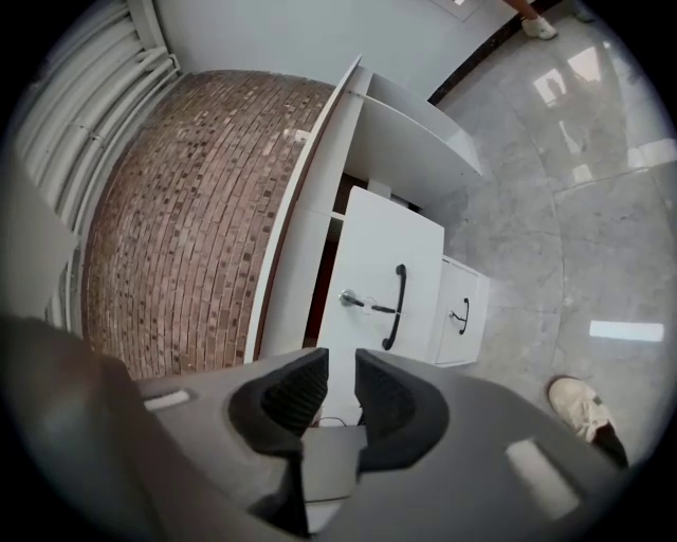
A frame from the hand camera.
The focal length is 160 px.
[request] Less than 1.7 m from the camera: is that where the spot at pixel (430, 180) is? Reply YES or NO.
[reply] YES
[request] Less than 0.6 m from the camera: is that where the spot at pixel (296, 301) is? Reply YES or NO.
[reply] YES
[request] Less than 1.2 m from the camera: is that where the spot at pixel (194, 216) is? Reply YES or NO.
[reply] YES
